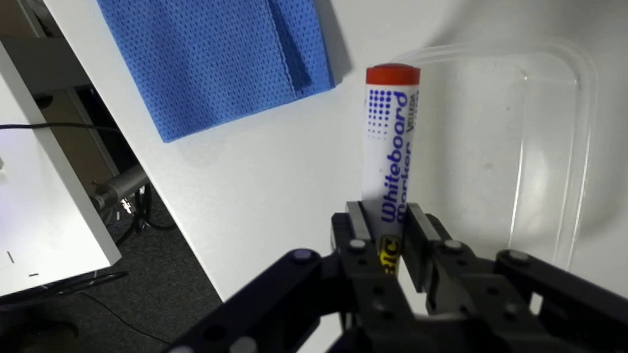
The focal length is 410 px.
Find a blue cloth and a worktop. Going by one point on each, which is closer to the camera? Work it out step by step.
Blue cloth: pixel (214, 55), depth ≈ 26.5 cm
Worktop: pixel (280, 171), depth ≈ 29.8 cm
Depths: 26.5 < 29.8
Answer: blue cloth
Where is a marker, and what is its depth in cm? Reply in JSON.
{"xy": [388, 148], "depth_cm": 14.9}
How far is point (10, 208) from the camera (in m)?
0.538
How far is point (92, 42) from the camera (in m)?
0.277
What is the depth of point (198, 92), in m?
0.274
